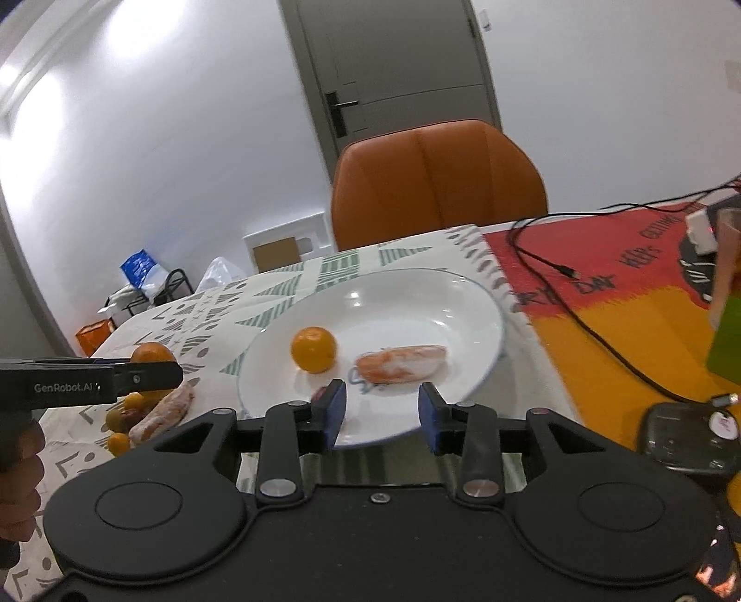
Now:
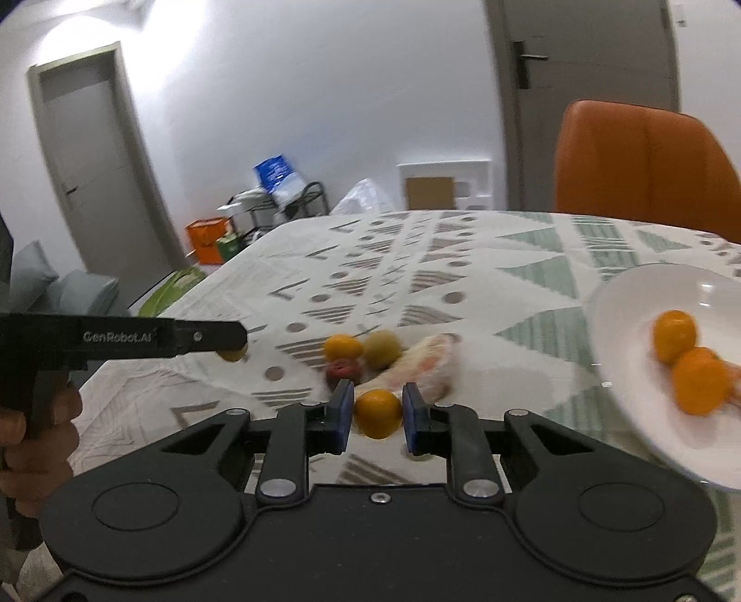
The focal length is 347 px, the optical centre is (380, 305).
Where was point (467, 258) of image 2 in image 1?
[222, 319]
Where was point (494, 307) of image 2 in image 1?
[225, 351]
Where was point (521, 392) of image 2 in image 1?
[223, 404]
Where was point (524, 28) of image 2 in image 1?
[334, 80]
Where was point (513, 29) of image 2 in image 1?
[325, 83]
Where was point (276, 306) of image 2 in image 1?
hidden
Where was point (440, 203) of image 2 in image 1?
[288, 263]
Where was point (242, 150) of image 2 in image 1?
[109, 250]
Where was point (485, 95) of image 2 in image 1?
[308, 153]
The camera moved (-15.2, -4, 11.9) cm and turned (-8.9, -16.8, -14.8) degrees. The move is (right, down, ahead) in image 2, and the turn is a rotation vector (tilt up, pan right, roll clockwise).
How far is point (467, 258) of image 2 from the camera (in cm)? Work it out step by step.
In image 1: (222, 319)
Lens distortion: too large to triangulate
Depth by eye: about 33.1 cm
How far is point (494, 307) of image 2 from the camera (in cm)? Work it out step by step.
In image 1: (225, 351)
Lens distortion: too large to triangulate
Depth by eye: about 26.6 cm
